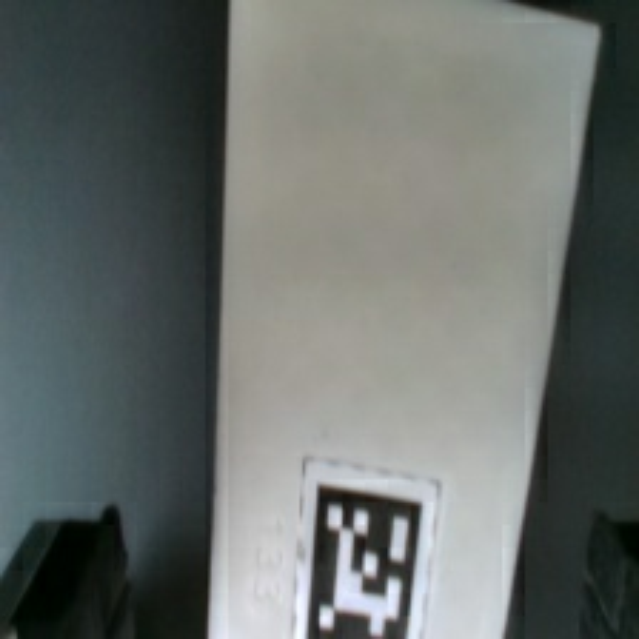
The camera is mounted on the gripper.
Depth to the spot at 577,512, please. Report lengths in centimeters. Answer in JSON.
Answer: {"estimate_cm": 12}
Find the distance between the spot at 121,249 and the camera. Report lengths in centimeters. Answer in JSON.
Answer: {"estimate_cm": 11}
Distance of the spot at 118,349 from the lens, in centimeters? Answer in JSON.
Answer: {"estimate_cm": 11}
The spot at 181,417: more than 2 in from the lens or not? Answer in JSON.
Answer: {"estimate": true}
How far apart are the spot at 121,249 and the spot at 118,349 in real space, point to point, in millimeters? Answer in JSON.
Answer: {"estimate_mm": 14}
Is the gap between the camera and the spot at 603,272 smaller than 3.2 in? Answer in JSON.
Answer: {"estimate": false}
